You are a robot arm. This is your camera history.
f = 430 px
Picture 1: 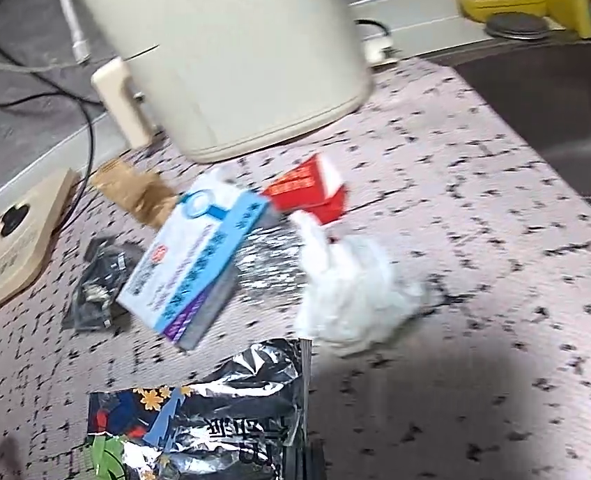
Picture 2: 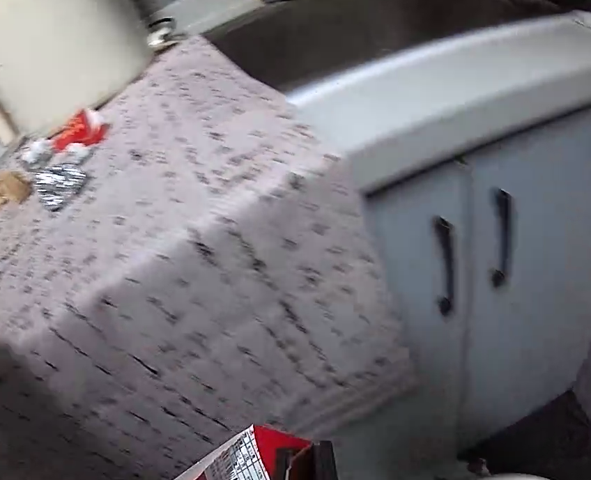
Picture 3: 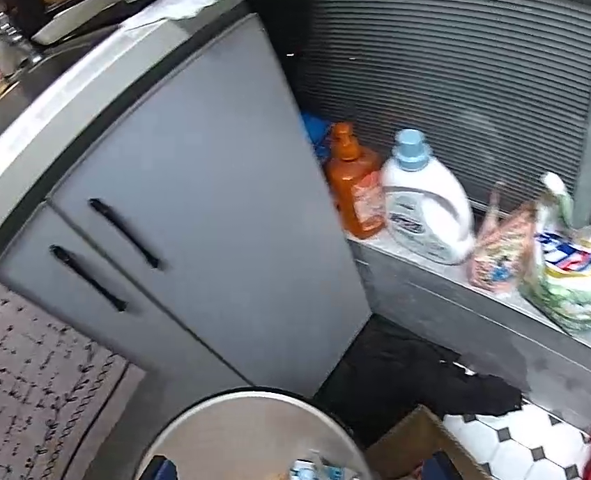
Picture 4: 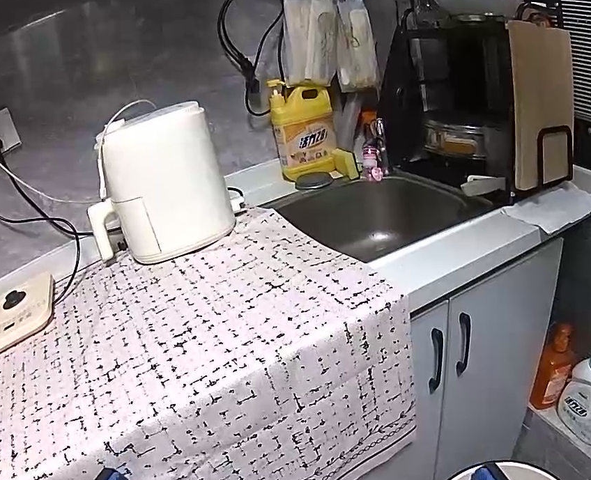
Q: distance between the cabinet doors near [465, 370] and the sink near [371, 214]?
16.5 inches

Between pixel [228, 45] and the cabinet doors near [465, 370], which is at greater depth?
pixel [228, 45]

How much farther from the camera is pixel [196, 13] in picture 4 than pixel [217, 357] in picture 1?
23.3 inches

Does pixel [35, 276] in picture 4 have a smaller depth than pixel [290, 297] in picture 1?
no

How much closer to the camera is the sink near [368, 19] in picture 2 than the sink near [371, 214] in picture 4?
15.3 inches

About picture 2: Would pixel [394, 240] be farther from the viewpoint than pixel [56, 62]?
no

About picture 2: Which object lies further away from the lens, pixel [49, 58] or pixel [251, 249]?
pixel [49, 58]

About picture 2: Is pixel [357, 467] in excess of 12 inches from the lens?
yes

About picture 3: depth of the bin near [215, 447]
15.6 inches

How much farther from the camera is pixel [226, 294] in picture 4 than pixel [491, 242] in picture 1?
15.1 inches

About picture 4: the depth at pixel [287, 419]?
19.6 inches

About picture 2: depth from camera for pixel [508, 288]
16.6 inches

